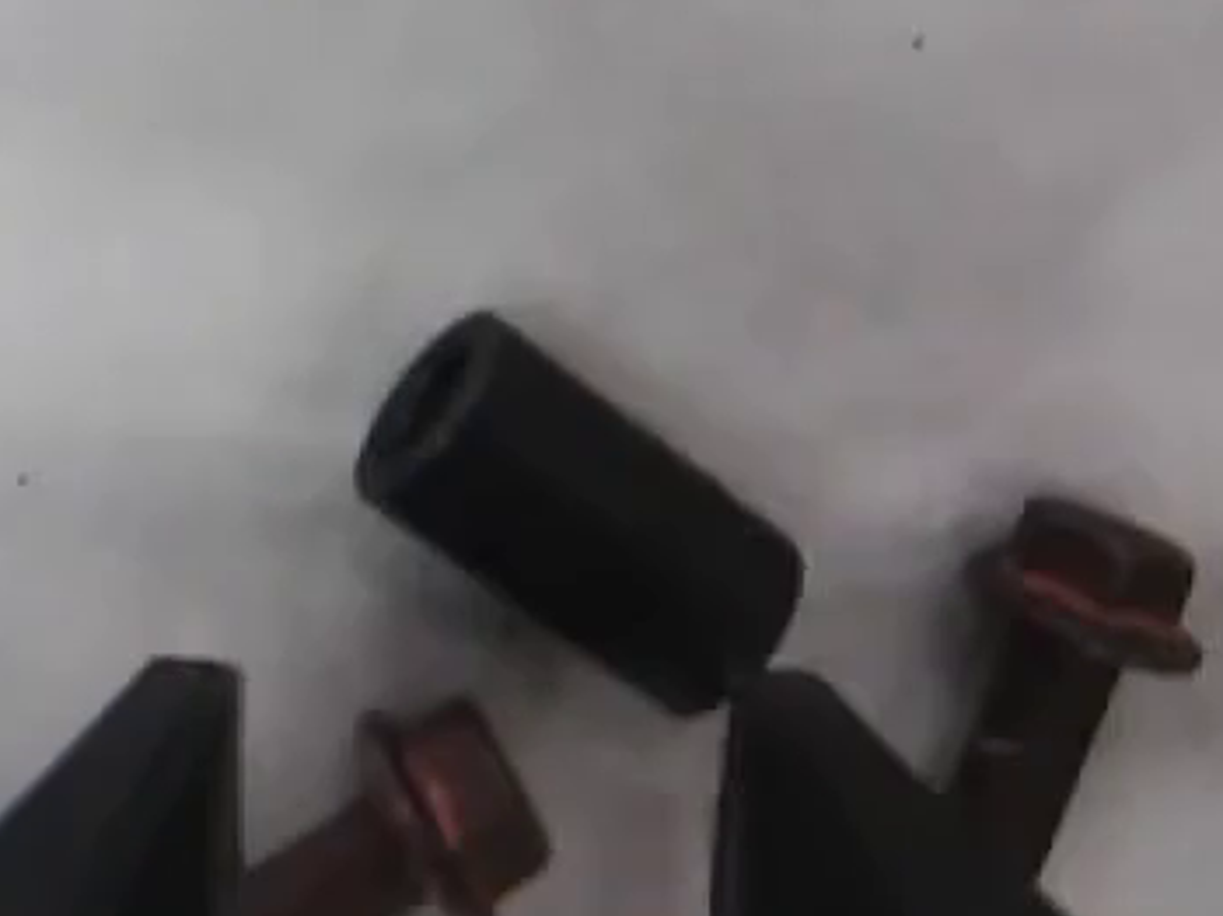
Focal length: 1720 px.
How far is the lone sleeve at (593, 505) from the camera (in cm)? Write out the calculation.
True size ≈ 1.8 cm
Opposite edges: (518, 607), (650, 430)
Size in pixels = √((650 − 518)² + (607 − 430)²) = 221 px
Depth = focal length × true size / size in pixels = 1720 × 1.8 / 221 = 14.0 cm
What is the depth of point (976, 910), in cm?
8.5
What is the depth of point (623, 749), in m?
0.159
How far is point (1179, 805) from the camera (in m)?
0.173
